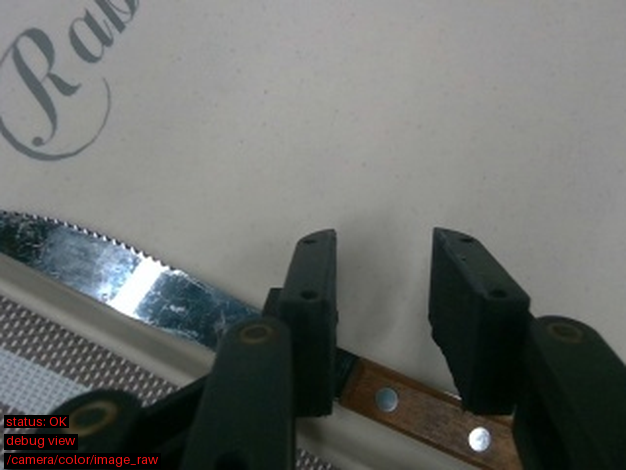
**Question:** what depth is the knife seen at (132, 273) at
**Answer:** About 0.114 m from the camera.

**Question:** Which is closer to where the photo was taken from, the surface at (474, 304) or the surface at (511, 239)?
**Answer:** The surface at (474, 304), it seems.

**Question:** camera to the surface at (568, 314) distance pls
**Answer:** Roughly 0.126 m.

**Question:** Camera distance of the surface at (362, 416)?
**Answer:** About 0.113 m.

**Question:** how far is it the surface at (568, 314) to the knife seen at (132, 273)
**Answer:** About 0.128 m apart.

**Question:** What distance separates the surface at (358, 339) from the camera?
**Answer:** Maybe 0.118 m.

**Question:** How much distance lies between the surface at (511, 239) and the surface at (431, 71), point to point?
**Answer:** Somewhere around 0.059 m.

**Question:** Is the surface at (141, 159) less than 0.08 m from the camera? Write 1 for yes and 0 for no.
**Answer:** 0

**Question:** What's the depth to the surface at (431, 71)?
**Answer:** About 0.131 m.

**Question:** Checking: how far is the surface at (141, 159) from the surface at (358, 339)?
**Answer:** About 0.077 m apart.

